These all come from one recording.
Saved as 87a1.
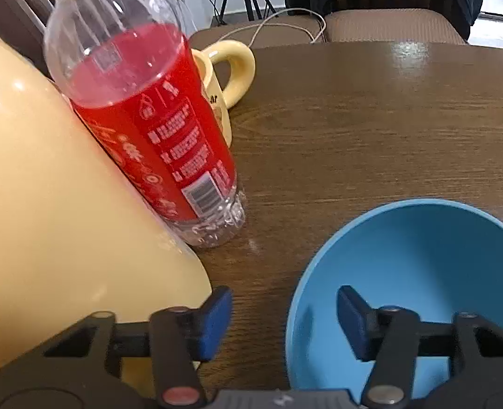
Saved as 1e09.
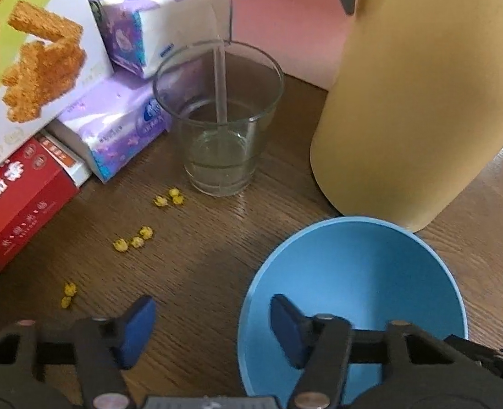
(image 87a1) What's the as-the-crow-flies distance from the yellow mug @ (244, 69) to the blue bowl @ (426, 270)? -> 9.1 inches
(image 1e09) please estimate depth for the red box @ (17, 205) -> 8.3 inches
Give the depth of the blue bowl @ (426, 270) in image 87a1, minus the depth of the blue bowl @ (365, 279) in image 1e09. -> -2.2 inches
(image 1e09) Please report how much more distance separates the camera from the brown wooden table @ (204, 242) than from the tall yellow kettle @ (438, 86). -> 4.7 inches
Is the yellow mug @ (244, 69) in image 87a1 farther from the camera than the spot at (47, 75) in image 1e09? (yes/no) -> yes
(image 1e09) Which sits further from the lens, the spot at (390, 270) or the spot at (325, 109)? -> the spot at (325, 109)
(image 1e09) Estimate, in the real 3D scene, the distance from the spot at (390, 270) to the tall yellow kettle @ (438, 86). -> 5.2 inches
